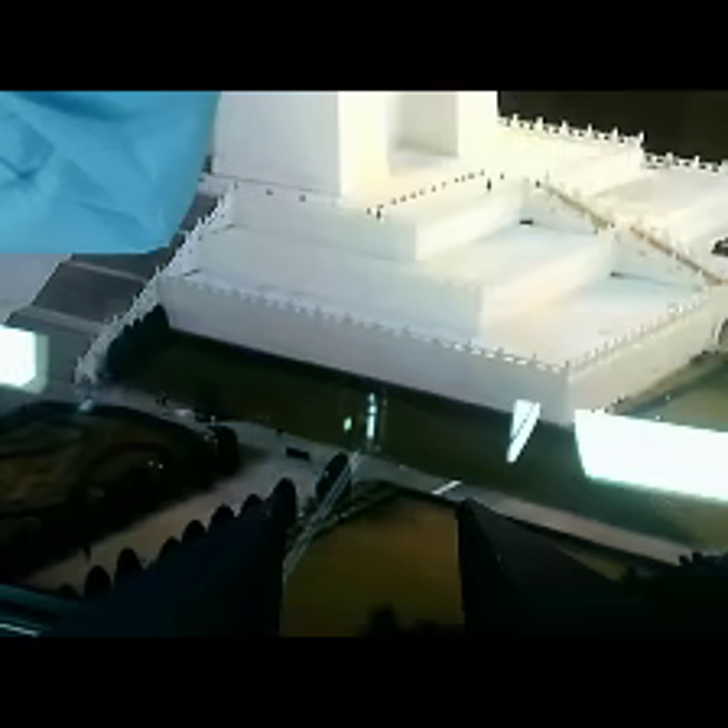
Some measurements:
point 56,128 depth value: 11.4 inches.
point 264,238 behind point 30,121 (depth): 2.8 inches.
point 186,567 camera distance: 4.9 inches.
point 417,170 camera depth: 13.5 inches.
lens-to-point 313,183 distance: 13.6 inches.
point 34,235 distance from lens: 12.8 inches.
